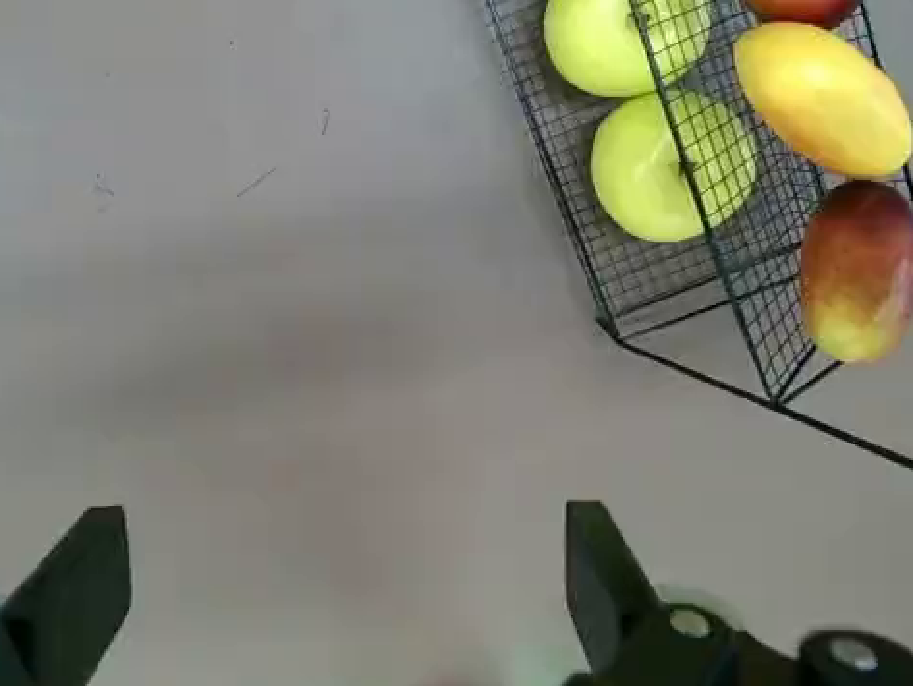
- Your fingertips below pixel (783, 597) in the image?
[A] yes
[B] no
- B
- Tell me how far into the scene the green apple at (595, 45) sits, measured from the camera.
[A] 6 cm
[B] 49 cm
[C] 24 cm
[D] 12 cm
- B
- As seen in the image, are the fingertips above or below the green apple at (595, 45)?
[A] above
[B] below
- B
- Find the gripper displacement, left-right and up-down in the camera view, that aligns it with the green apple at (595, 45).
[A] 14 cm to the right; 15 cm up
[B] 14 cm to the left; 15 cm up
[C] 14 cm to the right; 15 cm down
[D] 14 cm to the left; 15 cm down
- A
